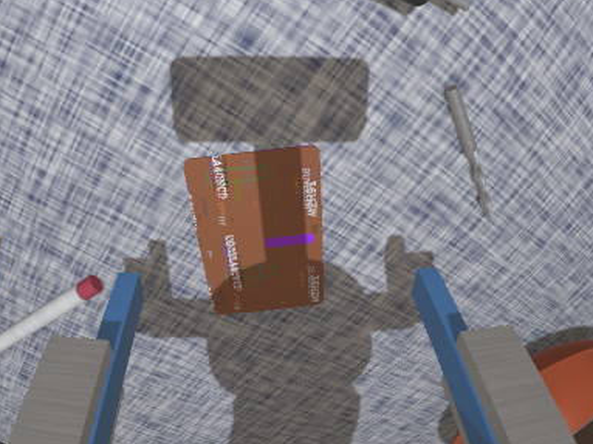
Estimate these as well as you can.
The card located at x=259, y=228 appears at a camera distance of 19.6 cm.
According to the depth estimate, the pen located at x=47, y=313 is 20.1 cm from the camera.
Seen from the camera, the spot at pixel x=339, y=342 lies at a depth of 24.6 cm.
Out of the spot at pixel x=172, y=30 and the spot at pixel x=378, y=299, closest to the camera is the spot at pixel x=172, y=30.
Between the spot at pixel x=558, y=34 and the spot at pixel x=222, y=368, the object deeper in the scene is the spot at pixel x=222, y=368.
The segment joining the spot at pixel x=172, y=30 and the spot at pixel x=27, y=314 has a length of 16.9 cm.
